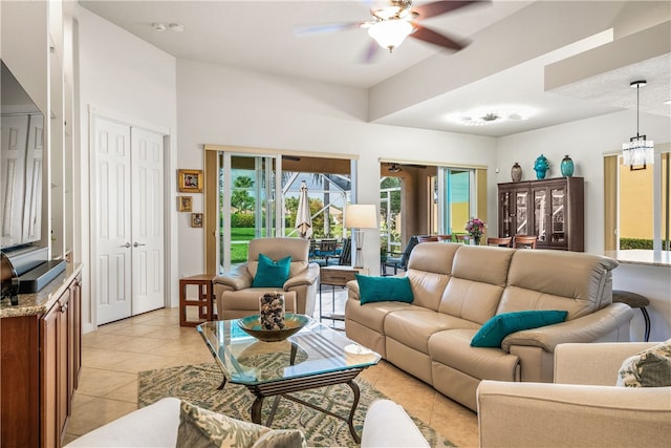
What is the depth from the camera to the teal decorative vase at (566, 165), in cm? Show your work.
Opposite edges: (567, 154), (567, 177)
Physical size parallel to the image plane ~ 37.5 cm
Size in pixels = 177 - 154 = 23 px
Focal length ~ 410 px
Depth = focal length * physical size / size in pixels = 410 * 37.5 / 23 = 668.5 cm
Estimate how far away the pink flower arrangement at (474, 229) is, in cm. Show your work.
Opposite edges: (475, 217), (475, 239)
Physical size parallel to the image plane ~ 29.4 cm
Size in pixels = 239 - 217 = 22 px
Depth = focal length * physical size / size in pixels = 410 * 29.4 / 22 = 547.9 cm
